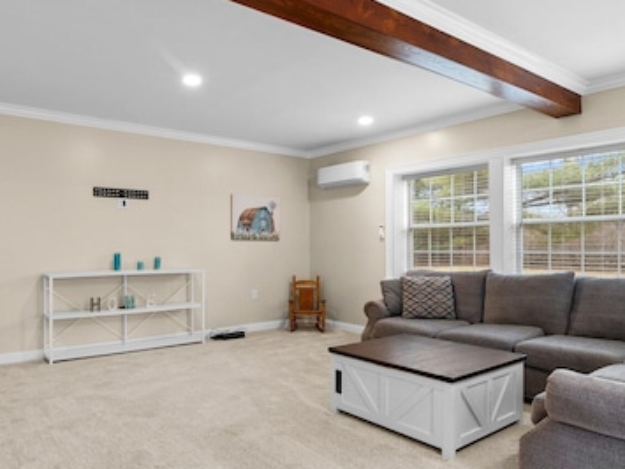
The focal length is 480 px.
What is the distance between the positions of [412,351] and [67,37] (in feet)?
10.2

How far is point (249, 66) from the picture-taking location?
3756 millimetres

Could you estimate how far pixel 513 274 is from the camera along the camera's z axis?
496 cm

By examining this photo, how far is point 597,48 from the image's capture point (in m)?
3.92

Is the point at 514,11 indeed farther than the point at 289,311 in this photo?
No

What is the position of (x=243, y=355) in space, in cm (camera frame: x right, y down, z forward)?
(-74, 126, 491)

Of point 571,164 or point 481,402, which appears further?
point 571,164

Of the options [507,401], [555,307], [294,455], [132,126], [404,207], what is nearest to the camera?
[294,455]

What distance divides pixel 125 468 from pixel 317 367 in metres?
2.39

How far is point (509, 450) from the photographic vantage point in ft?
9.37

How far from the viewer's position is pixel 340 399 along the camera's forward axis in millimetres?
3265

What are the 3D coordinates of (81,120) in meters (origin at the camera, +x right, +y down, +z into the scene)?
(-2.46, -1.20, 4.81)

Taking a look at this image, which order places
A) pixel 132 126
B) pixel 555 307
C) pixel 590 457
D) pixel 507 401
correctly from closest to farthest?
pixel 590 457 < pixel 507 401 < pixel 555 307 < pixel 132 126

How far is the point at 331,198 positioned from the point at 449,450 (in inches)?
175

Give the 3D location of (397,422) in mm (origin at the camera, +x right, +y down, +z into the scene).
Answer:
(476, 1120, 2945)

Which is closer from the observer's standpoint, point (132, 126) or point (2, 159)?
point (2, 159)

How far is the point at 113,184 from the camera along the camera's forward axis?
16.6 ft

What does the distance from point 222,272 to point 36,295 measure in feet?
7.39

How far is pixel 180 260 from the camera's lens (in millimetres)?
5620

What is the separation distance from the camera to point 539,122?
5003 mm

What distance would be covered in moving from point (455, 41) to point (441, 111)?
2022 millimetres

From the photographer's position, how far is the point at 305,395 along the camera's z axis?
12.0 ft

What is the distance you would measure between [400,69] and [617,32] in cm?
139
